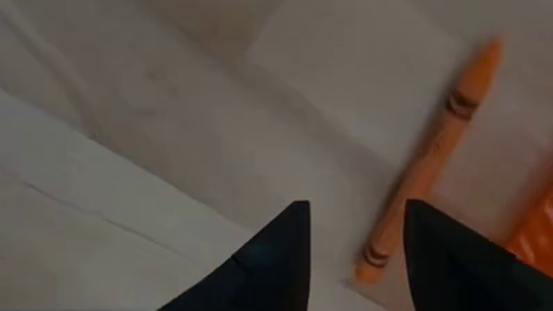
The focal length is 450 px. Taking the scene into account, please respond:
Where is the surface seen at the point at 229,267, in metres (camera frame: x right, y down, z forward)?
(-0.007, 0.017, 0.071)

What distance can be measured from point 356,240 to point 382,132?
4.3cm

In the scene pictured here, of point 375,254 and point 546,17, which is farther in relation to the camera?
point 375,254

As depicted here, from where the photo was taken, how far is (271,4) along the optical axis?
0.122 meters

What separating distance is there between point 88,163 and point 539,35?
14.3cm

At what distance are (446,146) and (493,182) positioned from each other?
0.023 m

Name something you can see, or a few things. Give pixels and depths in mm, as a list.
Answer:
- single orange crayon (430, 161): 139 mm

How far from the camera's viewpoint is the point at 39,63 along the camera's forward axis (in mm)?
137

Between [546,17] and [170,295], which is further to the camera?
[170,295]

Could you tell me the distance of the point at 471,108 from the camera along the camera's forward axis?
12.9 cm

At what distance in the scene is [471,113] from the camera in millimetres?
129

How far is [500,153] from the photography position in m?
0.138

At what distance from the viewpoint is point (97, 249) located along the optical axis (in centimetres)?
17.1

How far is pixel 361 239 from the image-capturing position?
0.159 meters

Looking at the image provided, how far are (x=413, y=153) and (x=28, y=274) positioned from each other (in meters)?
0.149

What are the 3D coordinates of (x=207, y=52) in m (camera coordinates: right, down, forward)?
(-0.019, -0.030, 0.131)

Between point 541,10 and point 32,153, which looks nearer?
point 541,10

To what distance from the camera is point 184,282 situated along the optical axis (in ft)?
0.577
